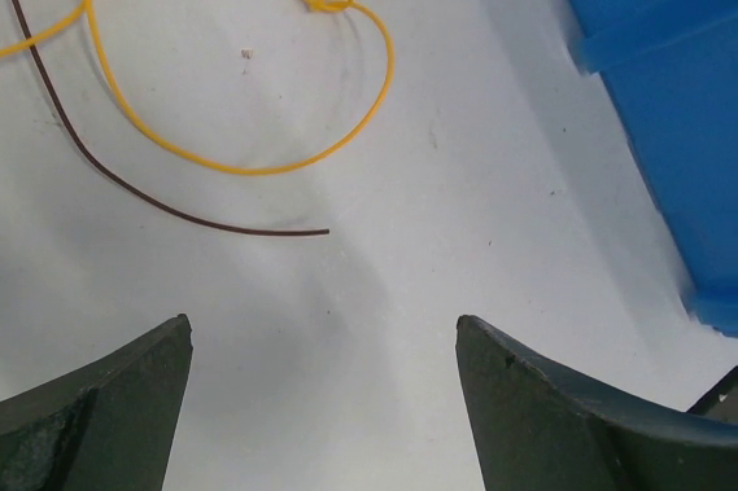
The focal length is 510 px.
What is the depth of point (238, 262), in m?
0.186
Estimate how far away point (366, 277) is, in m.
0.201
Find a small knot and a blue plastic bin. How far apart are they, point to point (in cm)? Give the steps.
Small knot: pixel (332, 1), depth ≈ 19.3 cm
Blue plastic bin: pixel (658, 14), depth ≈ 18.8 cm
Offset across the image ≈ 12.2 cm
Depth offset = 19.3 - 18.8 = 0.5 cm
Straight-line distance = sqrt(offset across the image^2 + depth offset^2) = sqrt(12.2^2 + 0.5^2) = 12.2 cm
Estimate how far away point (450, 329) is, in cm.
21.3
